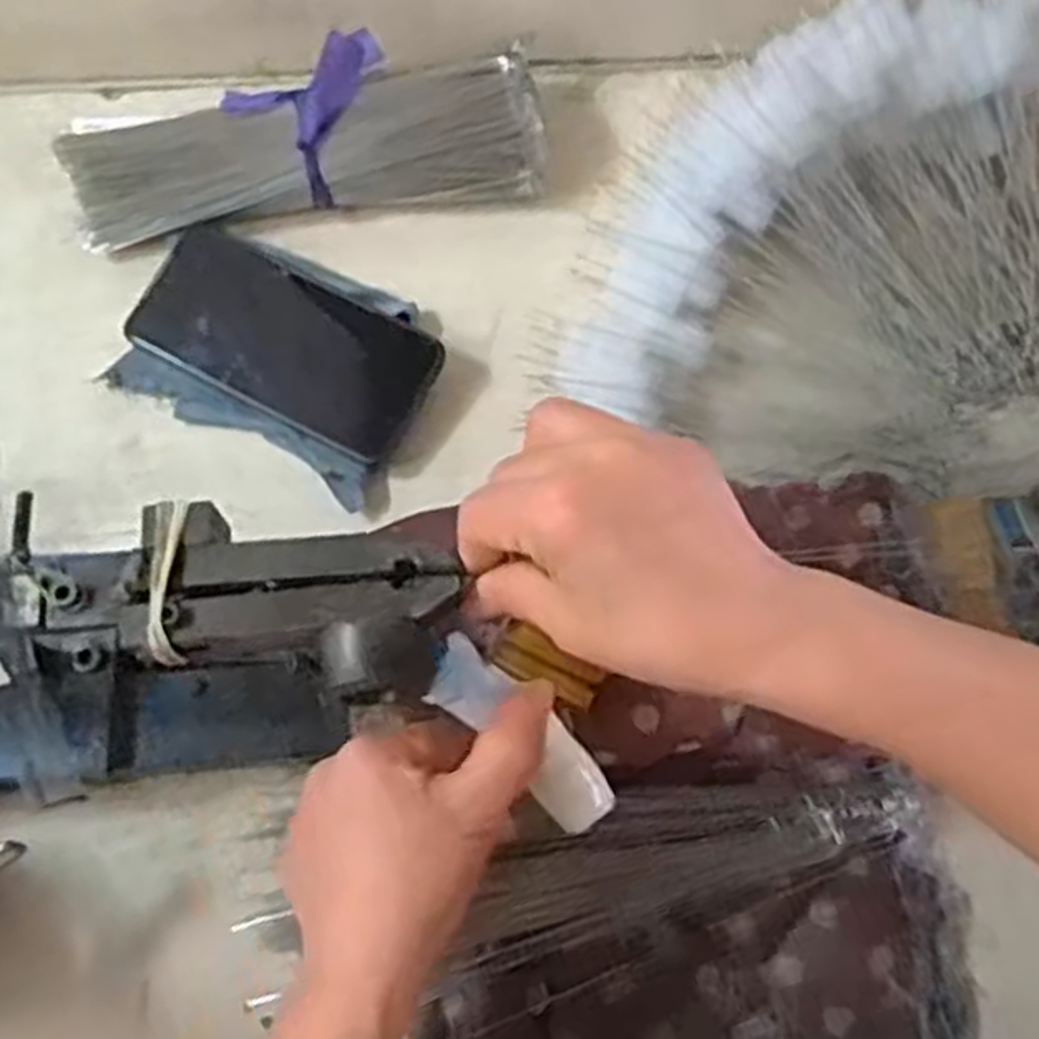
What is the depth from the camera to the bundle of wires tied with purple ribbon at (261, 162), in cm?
57.1
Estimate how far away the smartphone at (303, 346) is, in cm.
56.0
